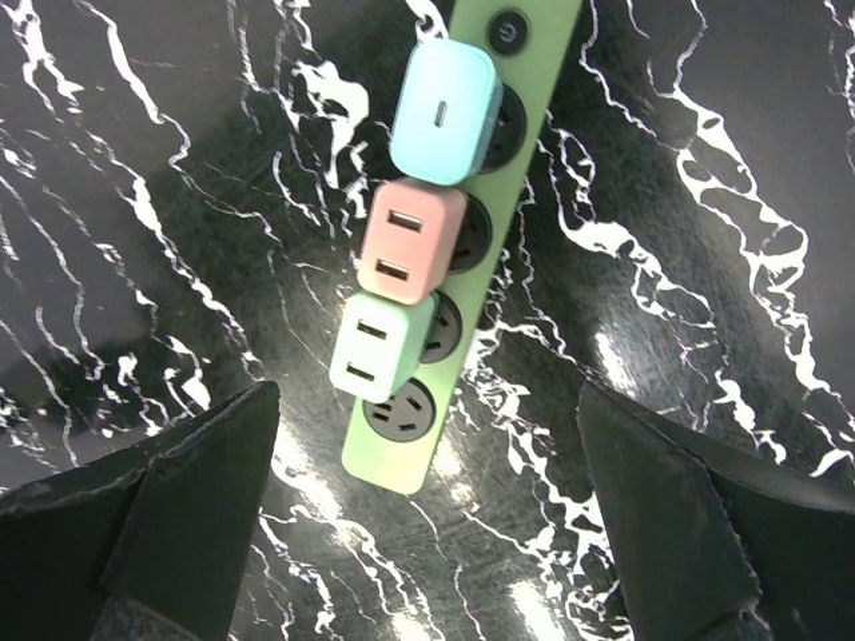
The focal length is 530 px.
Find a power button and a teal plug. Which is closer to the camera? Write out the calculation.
Power button: pixel (509, 27), depth ≈ 19.7 cm
Teal plug: pixel (452, 90), depth ≈ 16.4 cm
Depths: 16.4 < 19.7
Closer: teal plug
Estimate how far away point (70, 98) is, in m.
0.273
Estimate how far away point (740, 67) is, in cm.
21.2
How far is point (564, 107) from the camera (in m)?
0.230
